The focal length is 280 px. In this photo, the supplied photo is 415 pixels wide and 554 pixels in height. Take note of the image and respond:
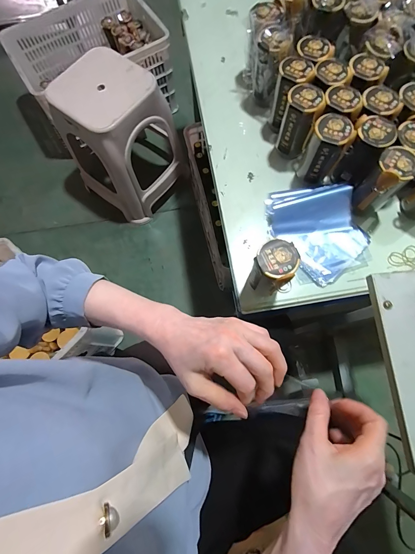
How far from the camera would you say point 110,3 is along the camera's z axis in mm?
1197

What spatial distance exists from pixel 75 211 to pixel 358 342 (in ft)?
4.21

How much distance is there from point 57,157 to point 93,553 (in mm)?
1524

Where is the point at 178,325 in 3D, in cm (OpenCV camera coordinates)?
(-3.4, 5.7, 32.4)

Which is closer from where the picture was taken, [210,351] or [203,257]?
[210,351]

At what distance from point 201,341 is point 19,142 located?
1606 mm

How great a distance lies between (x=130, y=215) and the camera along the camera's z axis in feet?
3.98

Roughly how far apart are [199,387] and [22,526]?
0.17 meters

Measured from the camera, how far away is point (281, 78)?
1.756 feet

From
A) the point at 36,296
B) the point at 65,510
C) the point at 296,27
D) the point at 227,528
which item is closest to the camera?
the point at 65,510

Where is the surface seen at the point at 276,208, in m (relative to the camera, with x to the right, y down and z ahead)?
(0.142, -0.140, 0.568)

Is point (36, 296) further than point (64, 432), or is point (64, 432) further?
point (36, 296)

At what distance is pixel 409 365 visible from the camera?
34.8 cm

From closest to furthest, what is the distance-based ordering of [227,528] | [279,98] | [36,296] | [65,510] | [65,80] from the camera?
[65,510] < [36,296] < [227,528] < [279,98] < [65,80]

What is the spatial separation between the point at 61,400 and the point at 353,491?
0.941 ft

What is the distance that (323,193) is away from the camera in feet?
1.85

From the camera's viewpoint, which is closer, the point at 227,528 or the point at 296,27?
the point at 227,528

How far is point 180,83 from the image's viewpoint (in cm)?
140.4

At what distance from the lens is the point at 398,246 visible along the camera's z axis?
559 mm

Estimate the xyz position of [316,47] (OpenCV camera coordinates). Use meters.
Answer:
(0.213, -0.450, 0.542)

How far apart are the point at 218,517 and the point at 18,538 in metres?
0.47

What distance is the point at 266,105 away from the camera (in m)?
0.66

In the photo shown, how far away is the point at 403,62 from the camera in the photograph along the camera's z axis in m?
0.54
